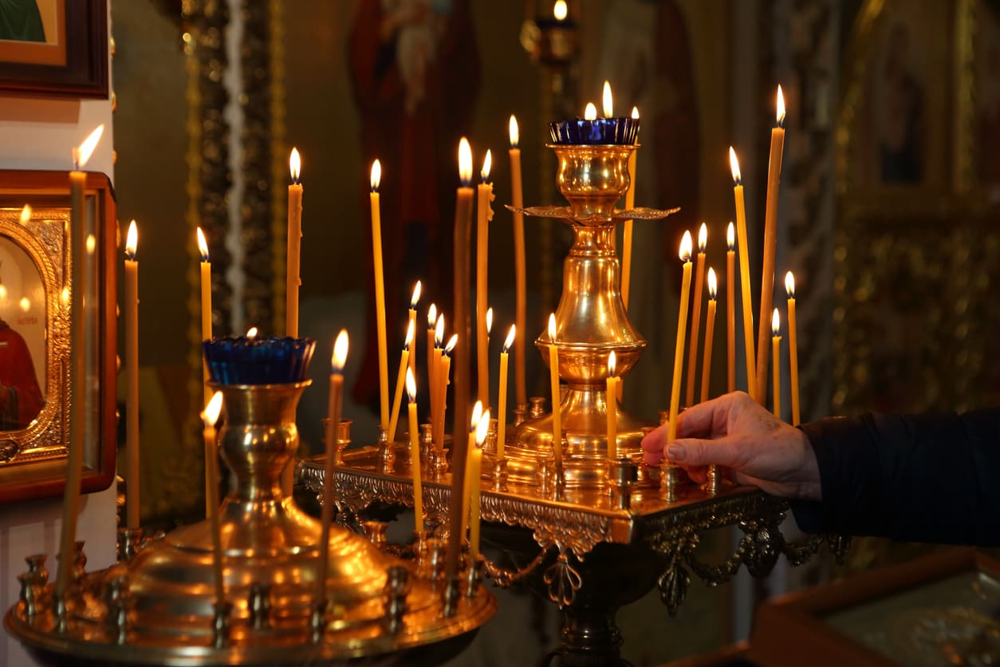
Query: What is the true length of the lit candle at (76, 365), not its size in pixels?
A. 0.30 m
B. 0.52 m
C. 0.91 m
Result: A
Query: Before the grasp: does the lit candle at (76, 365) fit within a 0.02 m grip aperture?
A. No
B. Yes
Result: B
